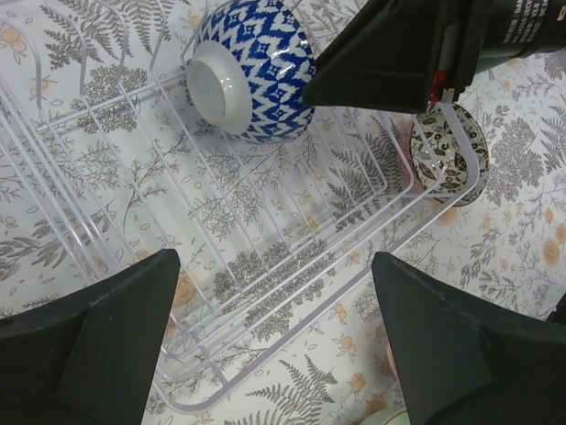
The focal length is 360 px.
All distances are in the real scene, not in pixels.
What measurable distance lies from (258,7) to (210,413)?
32.7 centimetres

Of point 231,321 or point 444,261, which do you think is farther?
point 444,261

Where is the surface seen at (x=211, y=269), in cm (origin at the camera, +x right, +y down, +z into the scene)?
(-6.5, 5.2, 32.8)

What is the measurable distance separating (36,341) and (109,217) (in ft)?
0.836

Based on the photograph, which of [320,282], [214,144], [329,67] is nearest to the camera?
[329,67]

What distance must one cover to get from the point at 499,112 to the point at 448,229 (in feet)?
0.672

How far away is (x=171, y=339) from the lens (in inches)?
12.14

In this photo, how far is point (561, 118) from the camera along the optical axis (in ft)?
1.904

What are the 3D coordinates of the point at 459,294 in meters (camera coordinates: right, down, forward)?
(0.048, 0.022, 0.098)

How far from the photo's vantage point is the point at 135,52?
321 mm

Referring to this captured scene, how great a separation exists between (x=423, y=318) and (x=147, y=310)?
84 millimetres

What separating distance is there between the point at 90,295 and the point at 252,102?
0.186 meters

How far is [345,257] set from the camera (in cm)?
38.8

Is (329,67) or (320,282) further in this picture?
(320,282)

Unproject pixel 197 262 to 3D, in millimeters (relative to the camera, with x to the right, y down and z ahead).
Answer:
(-77, 46, 324)

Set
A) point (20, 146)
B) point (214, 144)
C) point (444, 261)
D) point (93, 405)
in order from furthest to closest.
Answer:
point (444, 261)
point (214, 144)
point (20, 146)
point (93, 405)

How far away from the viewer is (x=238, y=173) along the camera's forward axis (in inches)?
13.71

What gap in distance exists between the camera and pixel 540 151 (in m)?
0.549

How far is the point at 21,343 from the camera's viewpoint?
2.30 inches

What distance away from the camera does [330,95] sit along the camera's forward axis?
242 mm

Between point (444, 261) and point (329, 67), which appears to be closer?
point (329, 67)

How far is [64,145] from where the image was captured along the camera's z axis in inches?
11.29

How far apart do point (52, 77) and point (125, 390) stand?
29.1 cm
